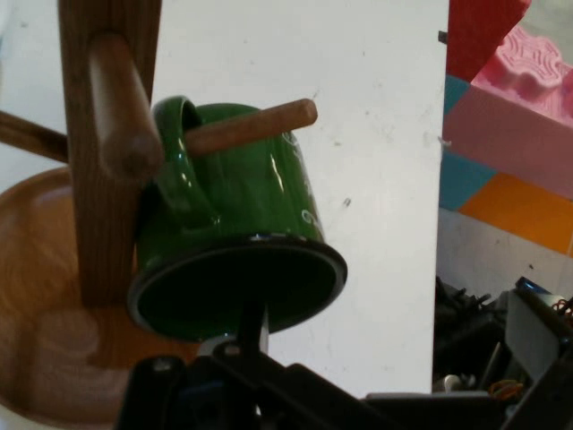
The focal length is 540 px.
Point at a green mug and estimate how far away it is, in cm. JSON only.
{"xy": [229, 232], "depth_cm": 19.4}
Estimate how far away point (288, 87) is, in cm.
42.6
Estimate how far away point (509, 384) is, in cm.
64.9
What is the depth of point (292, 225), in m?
0.205
